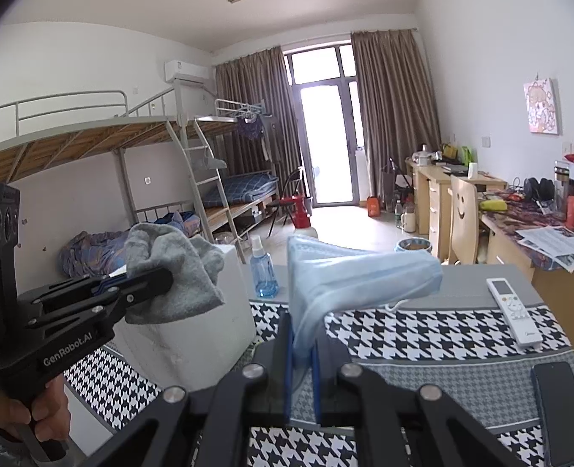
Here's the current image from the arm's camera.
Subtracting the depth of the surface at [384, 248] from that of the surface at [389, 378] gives -216 centimetres.
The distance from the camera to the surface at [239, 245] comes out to 252 centimetres.
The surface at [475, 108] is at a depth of 169 centimetres.
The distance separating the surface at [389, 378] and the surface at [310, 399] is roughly 11 centimetres.
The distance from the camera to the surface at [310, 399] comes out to 28 centimetres.
